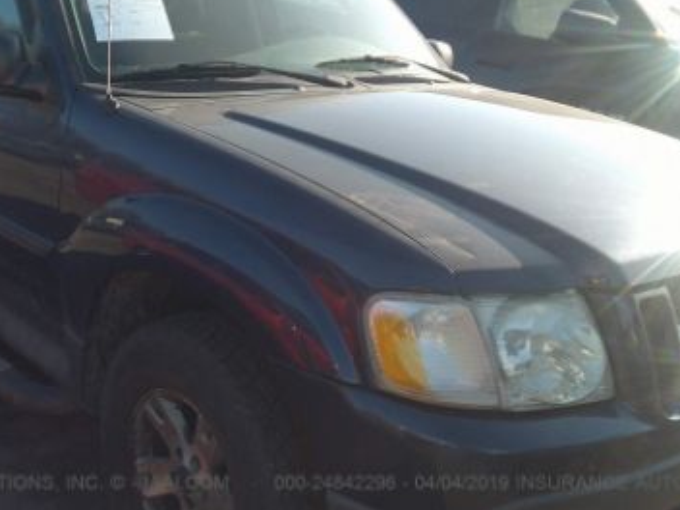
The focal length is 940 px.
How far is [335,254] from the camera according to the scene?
80.5 inches

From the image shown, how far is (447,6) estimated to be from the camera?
21.0 ft

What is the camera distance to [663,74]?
5.60 meters

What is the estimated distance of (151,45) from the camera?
2968 mm

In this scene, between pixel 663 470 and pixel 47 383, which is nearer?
pixel 663 470

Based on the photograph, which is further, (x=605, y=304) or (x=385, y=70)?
(x=385, y=70)

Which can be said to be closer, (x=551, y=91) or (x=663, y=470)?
(x=663, y=470)

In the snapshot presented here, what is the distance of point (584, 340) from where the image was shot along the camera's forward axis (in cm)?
206

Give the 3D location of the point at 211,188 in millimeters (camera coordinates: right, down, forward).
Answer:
(-321, -167, 2320)

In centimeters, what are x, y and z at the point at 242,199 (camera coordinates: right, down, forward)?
(-24, -13, 225)

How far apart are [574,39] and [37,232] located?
374 centimetres

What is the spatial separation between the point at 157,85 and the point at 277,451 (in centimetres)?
130

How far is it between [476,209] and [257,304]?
578 mm

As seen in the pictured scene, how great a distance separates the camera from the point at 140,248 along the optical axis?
95.2 inches

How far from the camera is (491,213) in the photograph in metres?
2.25

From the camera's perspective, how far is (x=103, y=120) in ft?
8.73

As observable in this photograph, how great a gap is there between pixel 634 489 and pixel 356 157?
1047 millimetres

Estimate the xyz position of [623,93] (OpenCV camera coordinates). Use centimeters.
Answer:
(167, -96, 570)

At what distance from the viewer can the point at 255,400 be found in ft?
7.04

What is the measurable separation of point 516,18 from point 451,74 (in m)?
2.64

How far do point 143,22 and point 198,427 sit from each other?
1366 mm

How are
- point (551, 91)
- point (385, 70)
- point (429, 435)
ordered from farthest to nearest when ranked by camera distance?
point (551, 91) > point (385, 70) > point (429, 435)

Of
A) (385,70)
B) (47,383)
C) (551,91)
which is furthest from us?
(551,91)
